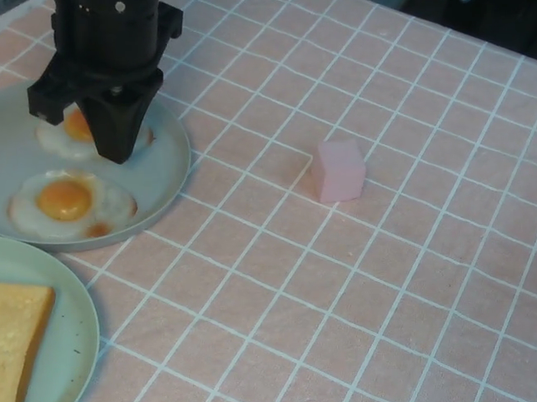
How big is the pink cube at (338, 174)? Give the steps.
Real size ≈ 5.2 cm
Endpoints: (335, 140), (341, 201)
Size in the image = √((341 - 335)² + (201 - 140)²) = 61 px
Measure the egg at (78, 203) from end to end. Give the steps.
Real size ≈ 9.7 cm
Endpoints: (7, 209), (135, 200)
Size in the image = √((135 - 7)² + (209 - 200)²) = 128 px
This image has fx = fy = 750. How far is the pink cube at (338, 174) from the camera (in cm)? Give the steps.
Distance = focal length · real size / size in the image = 750 · 5.2 / 61 = 63.9 cm
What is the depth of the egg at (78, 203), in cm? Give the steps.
Distance = focal length · real size / size in the image = 750 · 9.7 / 128 = 56.8 cm
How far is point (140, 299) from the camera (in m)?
0.55
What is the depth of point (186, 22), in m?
0.78
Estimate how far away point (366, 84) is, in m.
0.76
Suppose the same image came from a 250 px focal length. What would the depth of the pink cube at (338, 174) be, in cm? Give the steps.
Distance = focal length · real size / size in the image = 250 · 5.2 / 61 = 21.3 cm
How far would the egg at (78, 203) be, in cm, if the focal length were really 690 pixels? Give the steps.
Distance = focal length · real size / size in the image = 690 · 9.7 / 128 = 52.3 cm
